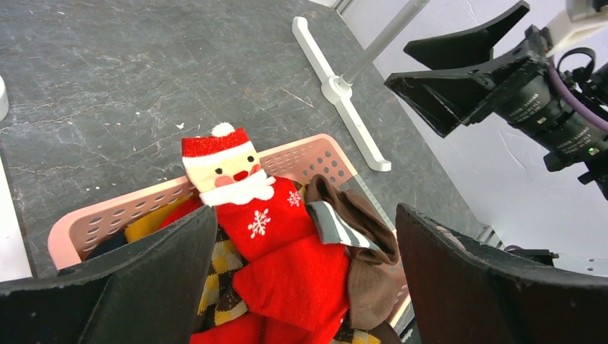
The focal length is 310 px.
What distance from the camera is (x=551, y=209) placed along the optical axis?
0.672m

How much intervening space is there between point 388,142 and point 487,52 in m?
0.333

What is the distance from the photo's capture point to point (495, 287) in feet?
0.227

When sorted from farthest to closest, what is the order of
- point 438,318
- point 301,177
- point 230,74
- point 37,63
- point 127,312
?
point 230,74 → point 301,177 → point 37,63 → point 438,318 → point 127,312

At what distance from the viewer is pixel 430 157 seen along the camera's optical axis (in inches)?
29.81

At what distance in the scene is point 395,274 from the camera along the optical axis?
0.373 metres

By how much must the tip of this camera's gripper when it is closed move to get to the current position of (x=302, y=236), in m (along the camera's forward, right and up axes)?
(0.121, -0.004, -0.037)

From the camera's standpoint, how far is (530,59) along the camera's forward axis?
23.3 cm

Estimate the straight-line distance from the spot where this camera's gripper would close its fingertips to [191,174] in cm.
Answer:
12.5

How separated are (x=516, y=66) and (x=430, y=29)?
605mm

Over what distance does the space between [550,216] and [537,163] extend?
0.397 feet

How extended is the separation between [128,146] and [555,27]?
1.348 feet

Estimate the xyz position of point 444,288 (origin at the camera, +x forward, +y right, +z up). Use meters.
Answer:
(0.094, 0.042, -0.035)

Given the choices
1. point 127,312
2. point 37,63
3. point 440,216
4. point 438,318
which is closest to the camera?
point 127,312

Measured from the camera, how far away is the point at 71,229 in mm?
184

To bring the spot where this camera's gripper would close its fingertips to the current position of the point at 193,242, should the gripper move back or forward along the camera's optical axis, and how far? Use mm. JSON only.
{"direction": "back", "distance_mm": 31}

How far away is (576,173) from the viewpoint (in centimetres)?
63.1

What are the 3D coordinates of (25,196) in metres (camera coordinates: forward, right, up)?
(0.246, -0.228, -0.019)

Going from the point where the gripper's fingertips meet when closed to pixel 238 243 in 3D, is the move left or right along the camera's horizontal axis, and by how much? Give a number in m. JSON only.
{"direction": "left", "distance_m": 0.051}

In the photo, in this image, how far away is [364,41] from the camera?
2.899ft

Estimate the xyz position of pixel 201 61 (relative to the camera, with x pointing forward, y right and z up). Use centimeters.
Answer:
(44.3, -15.5, 15.9)

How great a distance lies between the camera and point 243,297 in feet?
0.687

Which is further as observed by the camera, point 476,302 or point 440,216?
point 440,216

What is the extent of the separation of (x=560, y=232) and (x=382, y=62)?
1.916 ft

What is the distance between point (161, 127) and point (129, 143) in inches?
1.66

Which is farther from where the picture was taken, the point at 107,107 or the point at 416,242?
the point at 107,107

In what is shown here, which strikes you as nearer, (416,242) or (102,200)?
(416,242)
